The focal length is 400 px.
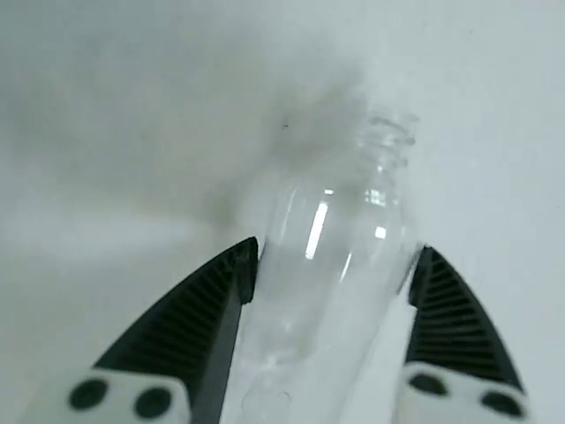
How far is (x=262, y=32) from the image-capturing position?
130mm

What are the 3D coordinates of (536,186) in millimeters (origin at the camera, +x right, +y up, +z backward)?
(100, 10, -163)

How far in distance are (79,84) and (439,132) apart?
0.12 metres

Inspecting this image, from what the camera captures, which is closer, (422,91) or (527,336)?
(422,91)

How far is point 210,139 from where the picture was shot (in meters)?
0.14

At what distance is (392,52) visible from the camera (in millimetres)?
136

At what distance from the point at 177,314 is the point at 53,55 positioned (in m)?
0.09

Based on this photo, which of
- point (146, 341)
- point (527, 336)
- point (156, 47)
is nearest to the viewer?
point (146, 341)

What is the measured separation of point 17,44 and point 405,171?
13.7cm

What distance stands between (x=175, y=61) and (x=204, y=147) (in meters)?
0.03

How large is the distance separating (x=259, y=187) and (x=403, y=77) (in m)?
0.07

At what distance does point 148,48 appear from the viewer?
0.419 feet

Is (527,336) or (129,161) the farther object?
(527,336)

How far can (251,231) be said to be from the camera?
15.5cm

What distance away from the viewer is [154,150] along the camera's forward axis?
0.14 meters

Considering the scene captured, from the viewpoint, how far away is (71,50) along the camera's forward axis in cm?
12.5

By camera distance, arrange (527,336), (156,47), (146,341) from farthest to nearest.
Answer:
(527,336)
(156,47)
(146,341)

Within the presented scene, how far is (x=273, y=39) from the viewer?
0.13 meters

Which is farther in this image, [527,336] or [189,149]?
[527,336]

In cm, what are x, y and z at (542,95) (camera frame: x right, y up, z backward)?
(9.3, 4.3, -14.8)

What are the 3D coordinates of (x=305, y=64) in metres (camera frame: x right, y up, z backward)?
(0.005, 0.050, -0.136)

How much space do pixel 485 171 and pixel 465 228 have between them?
0.02 metres

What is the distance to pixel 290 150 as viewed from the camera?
5.77 inches
